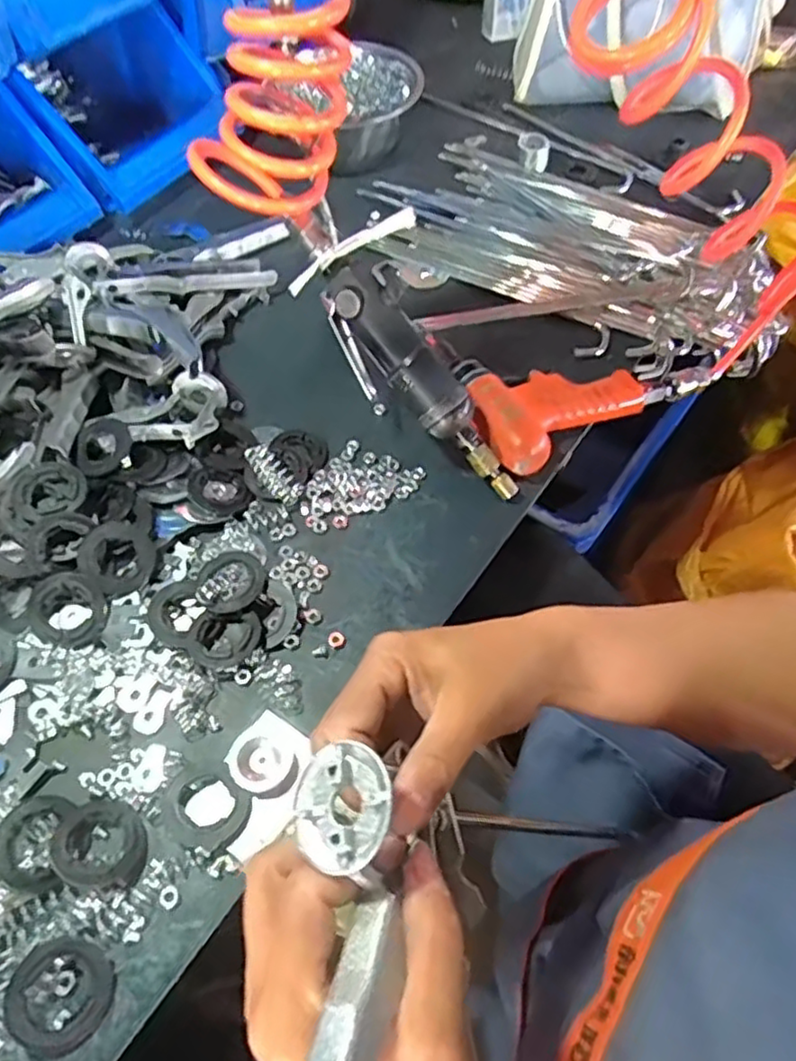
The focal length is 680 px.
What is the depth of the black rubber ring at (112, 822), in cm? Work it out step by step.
Opposite edges: (50, 846), (147, 846)
True size across the line of sight ≈ 5.4 cm
Size in the image = 147 − 50 = 97 px
Depth = focal length × true size ÷ size in the image = 680 × 5.4 ÷ 97 = 37.9 cm
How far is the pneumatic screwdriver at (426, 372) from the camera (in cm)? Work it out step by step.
Opposite edges: (359, 264), (503, 500)
True size across the line of sight ≈ 20.5 cm
Size in the image = √((503 − 359)² + (500 − 264)²) = 276 px
Depth = focal length × true size ÷ size in the image = 680 × 20.5 ÷ 276 = 50.5 cm
